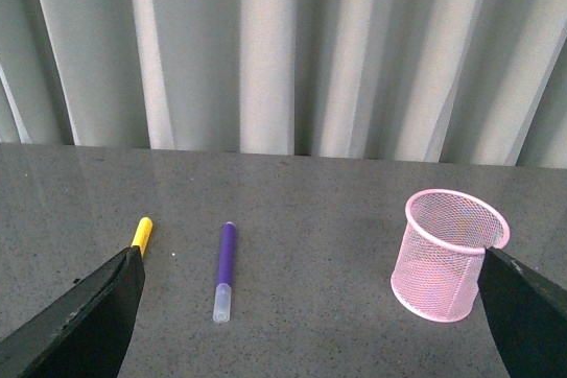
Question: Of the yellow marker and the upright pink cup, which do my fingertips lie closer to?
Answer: upright pink cup

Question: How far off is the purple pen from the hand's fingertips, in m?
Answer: 0.340

